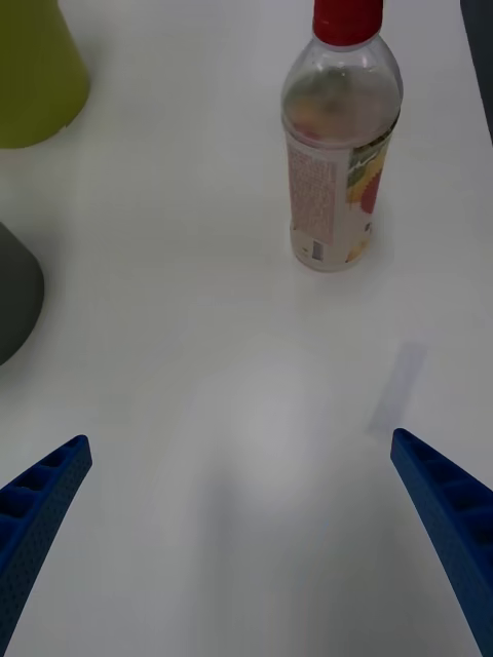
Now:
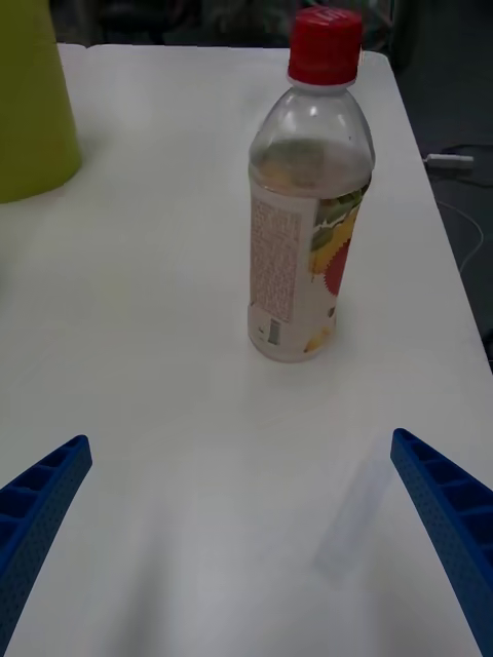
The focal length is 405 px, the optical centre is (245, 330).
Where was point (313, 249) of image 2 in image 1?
[349, 186]
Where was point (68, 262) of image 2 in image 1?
[114, 202]
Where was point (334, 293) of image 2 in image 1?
[369, 212]
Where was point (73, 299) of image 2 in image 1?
[130, 239]
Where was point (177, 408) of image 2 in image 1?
[243, 326]
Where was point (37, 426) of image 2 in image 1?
[137, 357]
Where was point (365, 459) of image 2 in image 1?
[404, 349]
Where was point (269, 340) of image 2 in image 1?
[313, 256]
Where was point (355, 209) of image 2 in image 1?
[386, 145]
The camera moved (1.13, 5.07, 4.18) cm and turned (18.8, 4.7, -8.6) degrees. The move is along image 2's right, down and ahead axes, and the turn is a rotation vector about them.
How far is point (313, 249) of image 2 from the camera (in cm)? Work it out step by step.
Same point in image 1: (349, 186)
Lens distortion: small
With the camera's turn undone = (349, 186) rotated by (-18.8, -4.7, 8.6) degrees = (319, 339)
Disparity in y = 339 − 249 = 90 px
Pixels from centre = 339 − 330 = 9 px
Depth = (focal length × move down − pixels from centre × move ahead) ÷ disparity = (405 × 5.07 − 9 × 4.18) ÷ 90 = (2053.35 − 37.62) ÷ 90 = 2015.73 ÷ 90 = 22.4 cm
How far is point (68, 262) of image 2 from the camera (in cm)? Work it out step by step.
Same point in image 1: (114, 202)
Lens distortion: small
With the camera's turn undone = (114, 202) rotated by (-18.8, -4.7, 8.6) degrees = (95, 317)
Disparity in y = 317 − 262 = 55 px
Pixels from centre = 317 − 330 = -13 px
Depth = (focal length × move down − pixels from centre × move ahead) ÷ disparity = (405 × 5.07 − (-13) × 4.18) ÷ 55 = (2053.35 − (-54.34)) ÷ 55 = 2107.69 ÷ 55 = 38.3 cm
